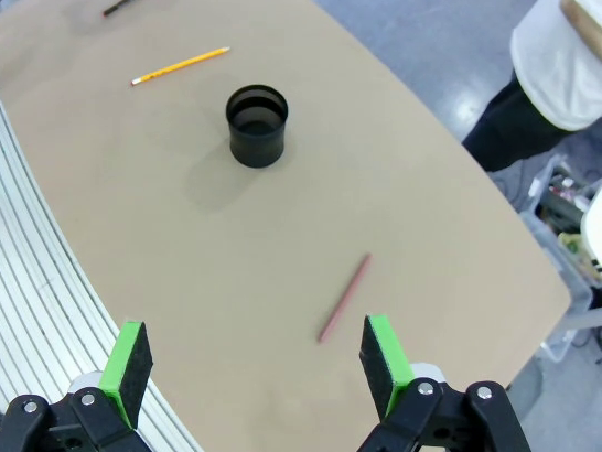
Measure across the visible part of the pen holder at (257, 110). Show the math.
Physical size ~ 11.8 cm
Opposite edges: (256, 85), (256, 167)
Apparent size = 167 - 85 = 82 px
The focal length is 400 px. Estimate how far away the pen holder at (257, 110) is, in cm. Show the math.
Distance = focal length * physical size / apparent size = 400 * 11.8 / 82 = 57.6 cm
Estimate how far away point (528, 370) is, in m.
1.33
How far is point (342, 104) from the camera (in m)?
0.62
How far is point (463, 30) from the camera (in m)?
1.90
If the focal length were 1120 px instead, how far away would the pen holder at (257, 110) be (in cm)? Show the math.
Distance = focal length * physical size / apparent size = 1120 * 11.8 / 82 = 161.2 cm
